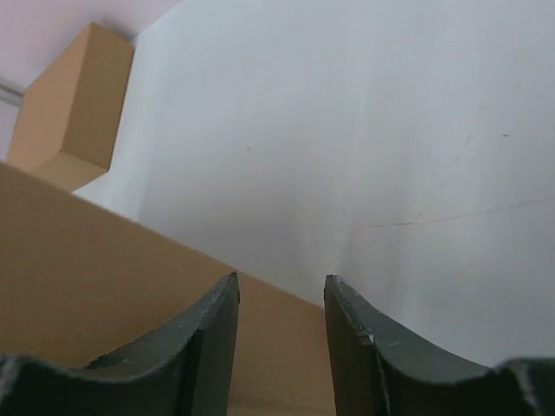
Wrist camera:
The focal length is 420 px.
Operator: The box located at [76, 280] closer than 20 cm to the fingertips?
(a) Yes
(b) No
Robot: a
